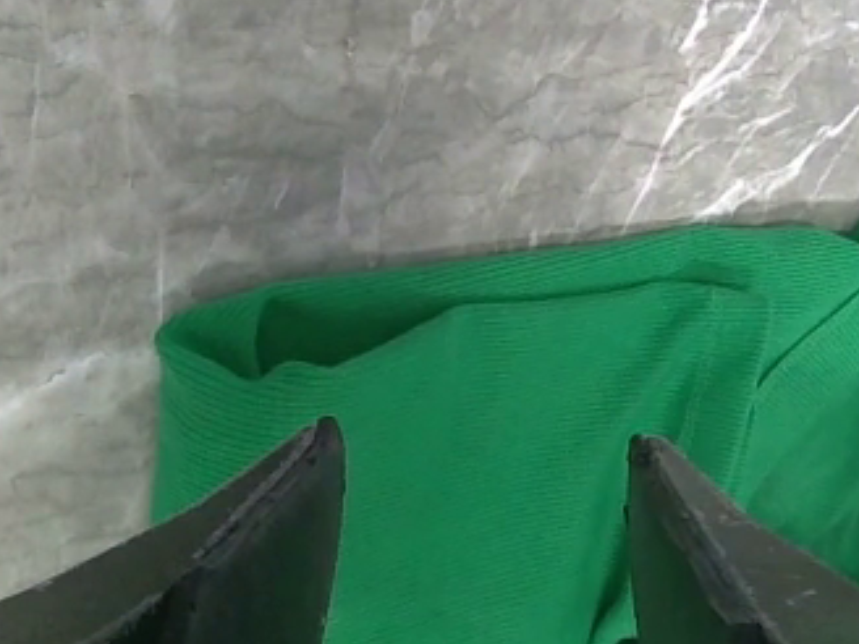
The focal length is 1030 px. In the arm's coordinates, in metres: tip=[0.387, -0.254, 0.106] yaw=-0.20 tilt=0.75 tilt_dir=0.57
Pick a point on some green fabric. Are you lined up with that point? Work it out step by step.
Green fabric: pixel (844, 378)
Going straight down, the gripper lands at: (276, 286)
Error right in the picture ≈ 0.166 m
Error up in the picture ≈ -0.056 m
Picture right, in the arm's axes = (cos(yaw), sin(yaw)) = (cos(-0.20), sin(-0.20)) = (0.980, -0.199)
Picture up, in the arm's axes = (-sin(yaw), cos(yaw)) = (0.199, 0.980)
Move = error right × picture right + error up × picture up = 0.166 × (0.980, -0.199) + (-0.056) × (0.199, 0.980) = (0.152, -0.088) m
New position = tip + move = (0.387, -0.254) + (0.152, -0.088) = (0.539, -0.342) m
Distance to move = √(0.152² + (-0.088)²) = 0.176 m
Lined up (within 0.02 m)? 0.176 ≥ 0.02, so no
